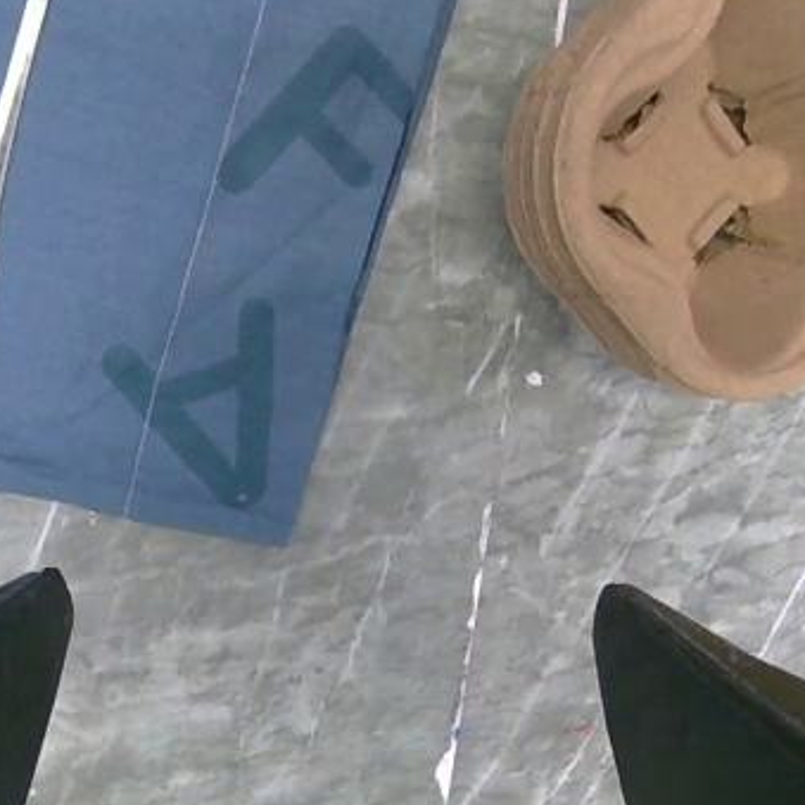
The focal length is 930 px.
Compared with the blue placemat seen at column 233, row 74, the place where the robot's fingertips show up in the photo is lower.
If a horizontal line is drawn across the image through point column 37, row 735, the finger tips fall above it.
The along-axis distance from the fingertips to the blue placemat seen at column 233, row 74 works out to 6 in.
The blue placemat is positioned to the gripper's left.
